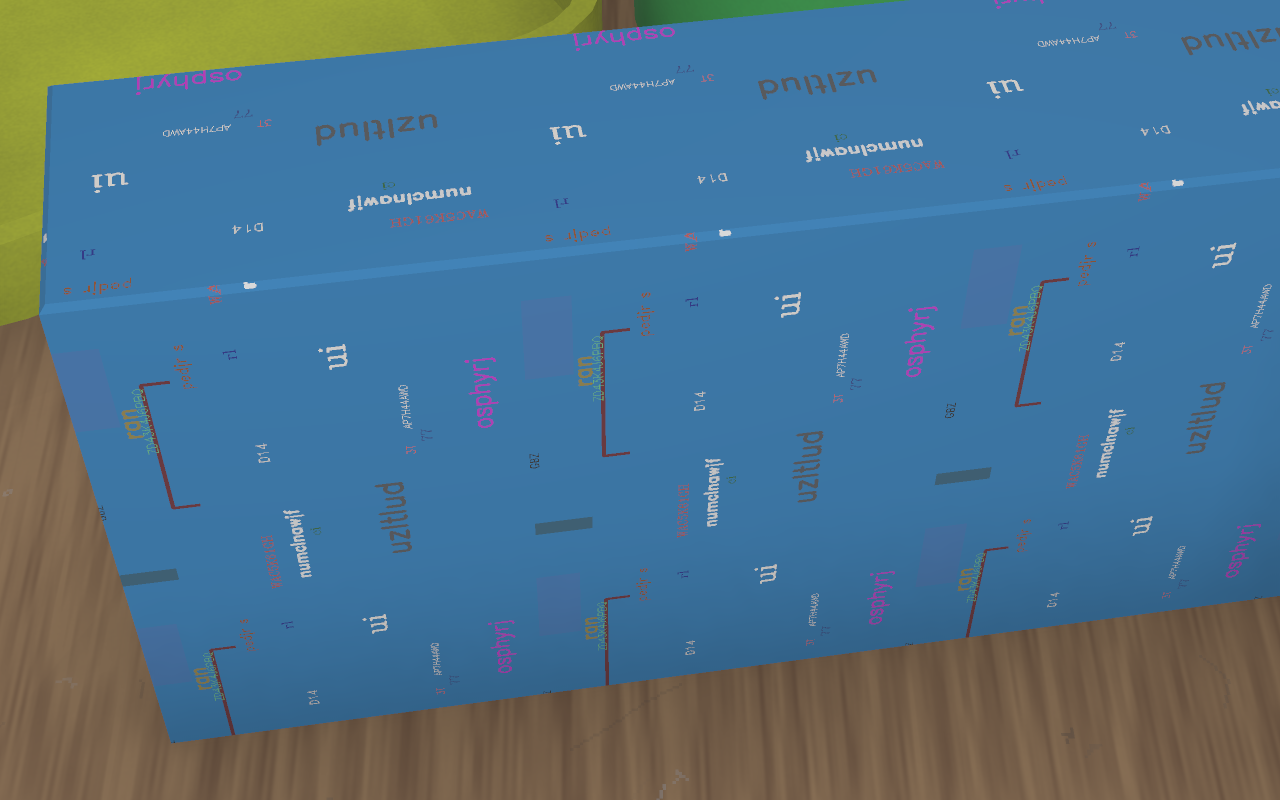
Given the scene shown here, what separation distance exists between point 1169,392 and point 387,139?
0.355 feet

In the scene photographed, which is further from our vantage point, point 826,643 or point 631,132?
point 826,643

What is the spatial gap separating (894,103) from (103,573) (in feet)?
0.479

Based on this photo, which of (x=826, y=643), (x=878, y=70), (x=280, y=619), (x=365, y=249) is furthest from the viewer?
(x=826, y=643)

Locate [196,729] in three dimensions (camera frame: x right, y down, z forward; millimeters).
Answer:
(-64, 47, 301)

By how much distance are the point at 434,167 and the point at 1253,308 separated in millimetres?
106

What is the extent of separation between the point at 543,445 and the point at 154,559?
2.08 inches

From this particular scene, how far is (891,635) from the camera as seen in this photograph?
31.2 centimetres

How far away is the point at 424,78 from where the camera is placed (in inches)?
10.26

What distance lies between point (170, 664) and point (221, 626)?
1.1 centimetres

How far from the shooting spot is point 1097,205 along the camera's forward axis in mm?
249

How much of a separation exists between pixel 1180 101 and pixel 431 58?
3.66 inches

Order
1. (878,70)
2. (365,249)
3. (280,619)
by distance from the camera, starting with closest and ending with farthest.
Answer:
(365,249) → (878,70) → (280,619)

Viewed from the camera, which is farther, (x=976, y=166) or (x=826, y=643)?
(x=826, y=643)

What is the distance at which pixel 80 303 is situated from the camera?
0.772 feet

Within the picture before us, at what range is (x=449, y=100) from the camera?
0.846 ft

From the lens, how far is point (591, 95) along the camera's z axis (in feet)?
0.848

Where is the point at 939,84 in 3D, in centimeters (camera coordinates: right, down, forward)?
(3.7, -3.9, 26.0)

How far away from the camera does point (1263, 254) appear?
26.0cm

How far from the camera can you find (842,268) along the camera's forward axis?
0.250m

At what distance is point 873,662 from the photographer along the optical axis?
1.028 ft

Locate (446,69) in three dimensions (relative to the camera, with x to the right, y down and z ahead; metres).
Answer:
(-0.024, -0.041, 0.262)
